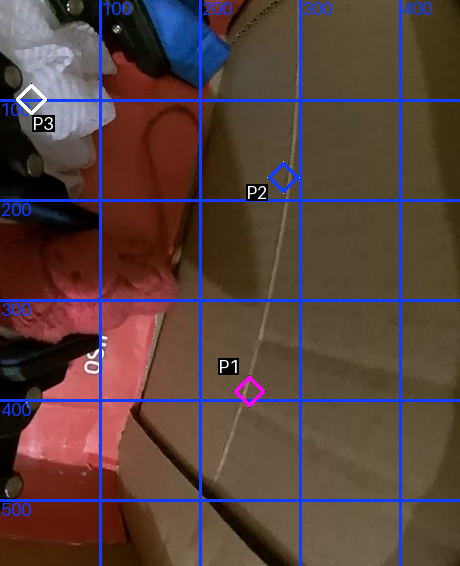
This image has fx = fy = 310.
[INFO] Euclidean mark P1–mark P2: 61 mm
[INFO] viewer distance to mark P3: 64 mm
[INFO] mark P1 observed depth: 76 mm
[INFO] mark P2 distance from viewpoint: 88 mm
